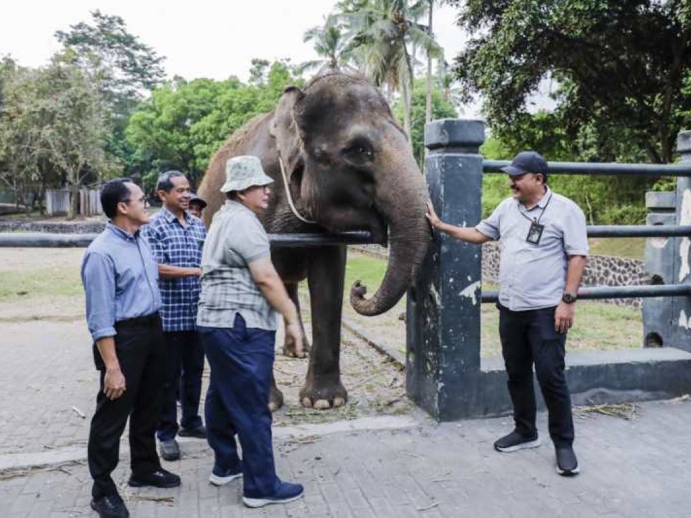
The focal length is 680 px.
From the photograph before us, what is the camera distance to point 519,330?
3.98 metres

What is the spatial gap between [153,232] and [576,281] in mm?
2524

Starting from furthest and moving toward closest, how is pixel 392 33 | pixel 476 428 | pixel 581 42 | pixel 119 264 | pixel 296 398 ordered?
pixel 392 33 → pixel 581 42 → pixel 296 398 → pixel 476 428 → pixel 119 264

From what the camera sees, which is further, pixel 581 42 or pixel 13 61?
pixel 13 61

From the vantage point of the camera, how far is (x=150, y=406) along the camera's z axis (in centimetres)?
355

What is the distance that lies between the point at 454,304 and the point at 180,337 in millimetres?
1766

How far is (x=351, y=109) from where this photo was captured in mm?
4384

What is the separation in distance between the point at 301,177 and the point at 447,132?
1030mm

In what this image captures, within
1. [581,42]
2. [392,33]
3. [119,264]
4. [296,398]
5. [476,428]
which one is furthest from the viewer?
[392,33]

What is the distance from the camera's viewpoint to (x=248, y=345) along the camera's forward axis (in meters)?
3.34

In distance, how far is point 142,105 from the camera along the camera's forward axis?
43739 millimetres

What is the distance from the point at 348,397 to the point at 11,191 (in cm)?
4803

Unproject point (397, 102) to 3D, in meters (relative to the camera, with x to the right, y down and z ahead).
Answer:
(3.93, -11.73, 50.74)

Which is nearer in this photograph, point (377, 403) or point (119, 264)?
point (119, 264)

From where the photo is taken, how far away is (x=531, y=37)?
583 inches

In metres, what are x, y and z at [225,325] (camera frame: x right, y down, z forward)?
(-0.59, 0.33, 3.32)

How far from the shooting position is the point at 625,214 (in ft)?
54.7

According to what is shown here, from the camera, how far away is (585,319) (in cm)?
1075

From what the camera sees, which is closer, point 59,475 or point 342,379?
point 59,475

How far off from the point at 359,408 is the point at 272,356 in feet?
5.41

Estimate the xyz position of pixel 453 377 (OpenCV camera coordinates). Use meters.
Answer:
(0.71, 0.78, 4.45)

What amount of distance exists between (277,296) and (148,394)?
919mm

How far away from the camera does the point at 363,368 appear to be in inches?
252
